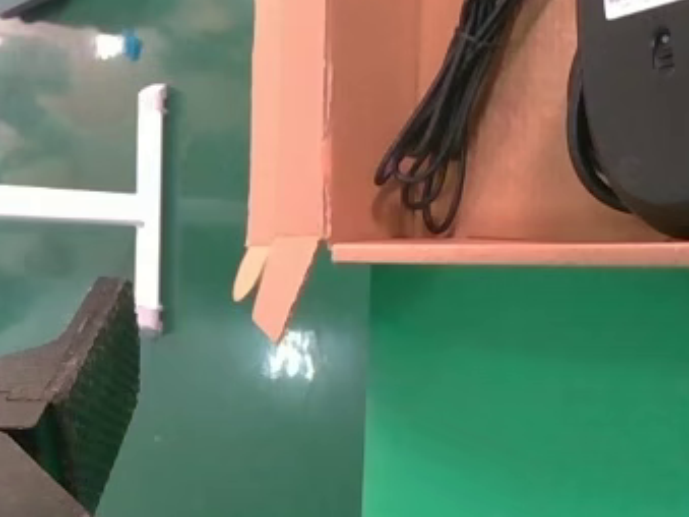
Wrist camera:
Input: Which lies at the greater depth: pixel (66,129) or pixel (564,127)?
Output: pixel (66,129)
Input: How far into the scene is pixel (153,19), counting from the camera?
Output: 194 cm
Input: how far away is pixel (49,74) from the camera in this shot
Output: 227 cm
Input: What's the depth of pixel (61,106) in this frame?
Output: 222 cm
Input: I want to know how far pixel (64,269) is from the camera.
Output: 215 cm
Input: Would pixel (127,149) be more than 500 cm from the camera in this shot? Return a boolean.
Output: false
